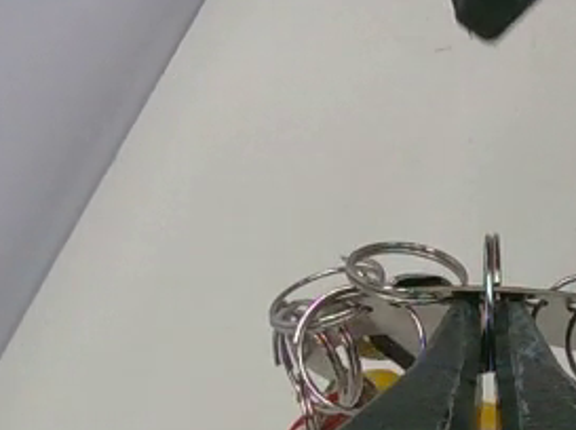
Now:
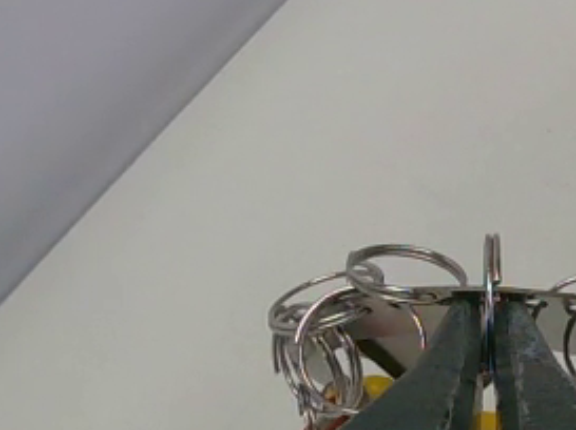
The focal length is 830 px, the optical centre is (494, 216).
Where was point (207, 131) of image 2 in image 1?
[47, 345]
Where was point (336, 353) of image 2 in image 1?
on the gripper
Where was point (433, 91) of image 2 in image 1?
[256, 243]
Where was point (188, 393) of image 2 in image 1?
out of view
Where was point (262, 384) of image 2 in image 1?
out of view
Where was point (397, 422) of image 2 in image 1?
on the gripper
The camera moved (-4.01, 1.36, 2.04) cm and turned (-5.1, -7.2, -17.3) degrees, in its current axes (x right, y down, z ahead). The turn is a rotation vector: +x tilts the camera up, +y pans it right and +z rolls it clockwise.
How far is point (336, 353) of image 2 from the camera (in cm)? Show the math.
In image 1: it moves with the camera, so can't triangulate
Depth ≈ 15.7 cm
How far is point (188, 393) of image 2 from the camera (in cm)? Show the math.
In image 1: out of view, so can't triangulate
Depth ≈ 48.0 cm
